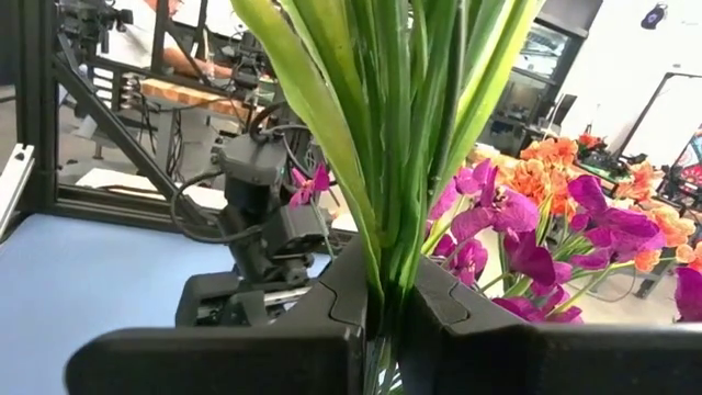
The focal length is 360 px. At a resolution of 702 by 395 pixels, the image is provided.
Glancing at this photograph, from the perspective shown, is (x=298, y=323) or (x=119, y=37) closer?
(x=298, y=323)

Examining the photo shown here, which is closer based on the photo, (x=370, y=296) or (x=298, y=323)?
(x=298, y=323)

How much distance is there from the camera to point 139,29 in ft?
5.298

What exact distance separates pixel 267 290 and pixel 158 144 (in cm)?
149.0

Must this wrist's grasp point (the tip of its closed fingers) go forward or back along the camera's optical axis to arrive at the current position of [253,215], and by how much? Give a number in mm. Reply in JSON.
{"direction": "forward", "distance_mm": 249}

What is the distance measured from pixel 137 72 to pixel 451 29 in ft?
5.801

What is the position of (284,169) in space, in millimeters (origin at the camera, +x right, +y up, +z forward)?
(-66, 25, 365)

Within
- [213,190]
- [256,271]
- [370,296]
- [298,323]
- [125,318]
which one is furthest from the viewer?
[213,190]

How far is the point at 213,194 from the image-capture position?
2.380 ft

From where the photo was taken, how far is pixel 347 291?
71 mm

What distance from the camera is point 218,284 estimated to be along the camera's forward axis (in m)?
0.283

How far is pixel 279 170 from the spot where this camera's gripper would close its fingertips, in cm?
25.5

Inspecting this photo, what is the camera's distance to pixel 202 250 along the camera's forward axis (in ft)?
1.839

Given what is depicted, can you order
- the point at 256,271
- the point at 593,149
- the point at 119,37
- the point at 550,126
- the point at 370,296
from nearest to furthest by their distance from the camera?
1. the point at 370,296
2. the point at 256,271
3. the point at 119,37
4. the point at 593,149
5. the point at 550,126

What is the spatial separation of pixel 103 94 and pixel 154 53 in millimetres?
276

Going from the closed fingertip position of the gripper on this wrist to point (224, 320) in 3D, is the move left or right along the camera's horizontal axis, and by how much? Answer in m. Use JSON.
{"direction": "left", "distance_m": 0.112}

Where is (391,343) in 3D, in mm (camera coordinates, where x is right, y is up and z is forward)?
(10, -36, 85)

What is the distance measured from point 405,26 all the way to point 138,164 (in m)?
0.564

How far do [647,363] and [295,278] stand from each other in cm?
32.0

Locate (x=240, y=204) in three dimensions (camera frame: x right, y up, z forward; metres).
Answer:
(-0.107, -0.011, 0.353)

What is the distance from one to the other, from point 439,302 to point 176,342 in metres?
0.047

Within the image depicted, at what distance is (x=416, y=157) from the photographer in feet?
0.243

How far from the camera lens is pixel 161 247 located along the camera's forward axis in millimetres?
537

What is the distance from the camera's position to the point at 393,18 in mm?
66

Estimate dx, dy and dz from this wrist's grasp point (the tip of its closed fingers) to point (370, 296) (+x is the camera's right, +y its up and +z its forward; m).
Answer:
(-0.006, -0.005, -0.028)

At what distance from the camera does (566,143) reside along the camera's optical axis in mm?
393

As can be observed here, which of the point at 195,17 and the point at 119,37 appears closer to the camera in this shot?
the point at 119,37
